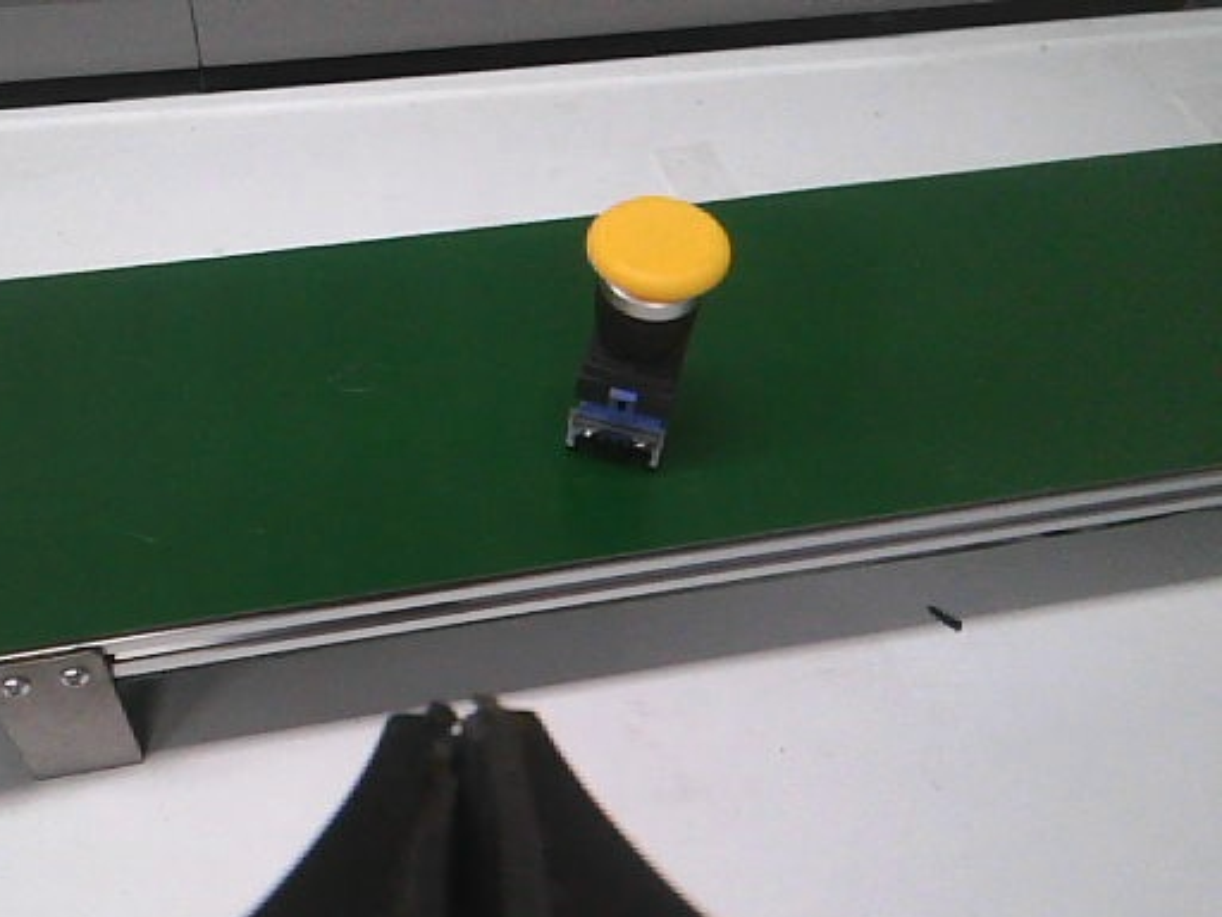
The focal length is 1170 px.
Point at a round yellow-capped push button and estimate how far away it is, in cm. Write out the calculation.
Location: (652, 244)
Edge pixels: (588, 249), (731, 249)
Apparent span = 731 − 588 = 143 px
Real span ≈ 3.7 cm
Depth = focal length × real span ÷ apparent span = 1170 × 3.7 ÷ 143 = 30.3 cm
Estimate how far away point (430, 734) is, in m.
0.113
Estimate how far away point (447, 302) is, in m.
0.401
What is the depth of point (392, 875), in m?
0.085
